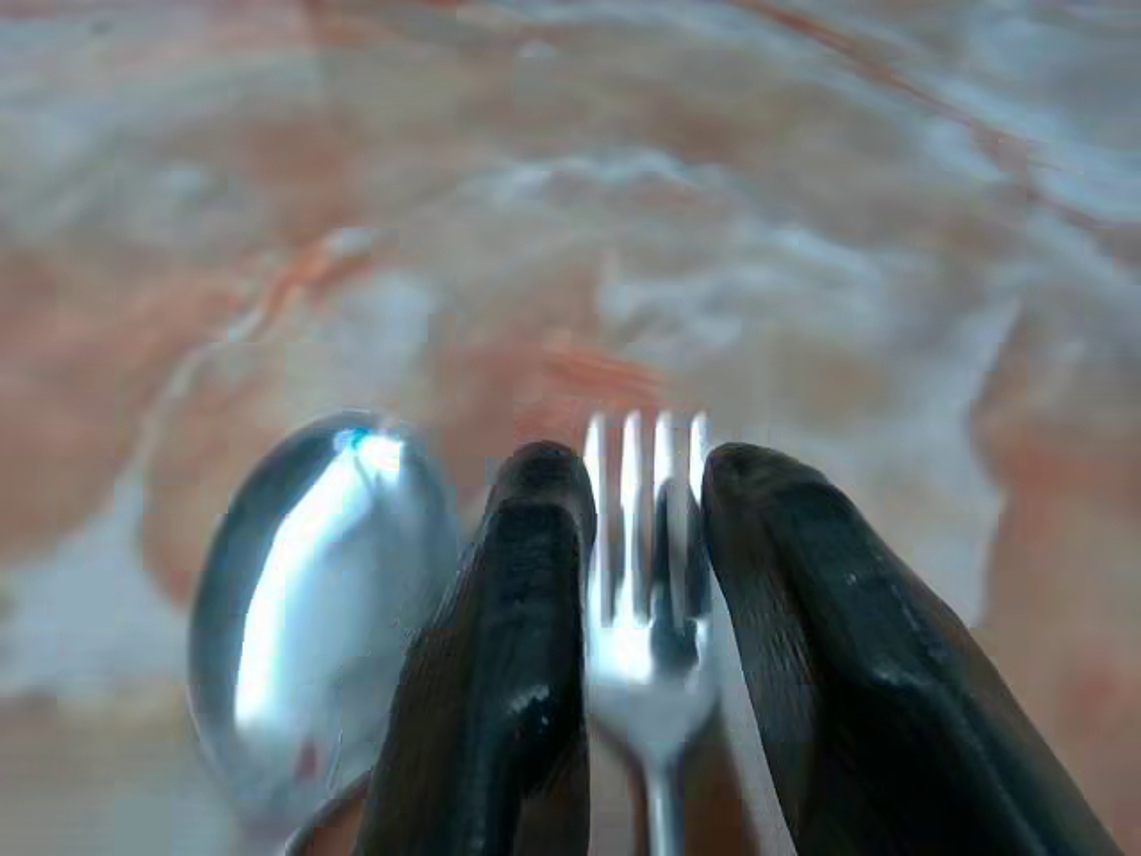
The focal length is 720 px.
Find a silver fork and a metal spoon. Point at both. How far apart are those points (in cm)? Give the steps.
Silver fork: at (651, 673), depth ≈ 11.0 cm
Metal spoon: at (334, 553), depth ≈ 12.1 cm
Difference in the image plane ≈ 5.5 cm
Depth difference = 12.1 - 11.0 = 1.1 cm
Distance = √(difference in the image plane² + depth difference²) = √(5.5² + 1.1²) = 5.6 cm
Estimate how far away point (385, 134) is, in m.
0.235
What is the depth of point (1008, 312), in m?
0.182
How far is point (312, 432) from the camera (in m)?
0.138
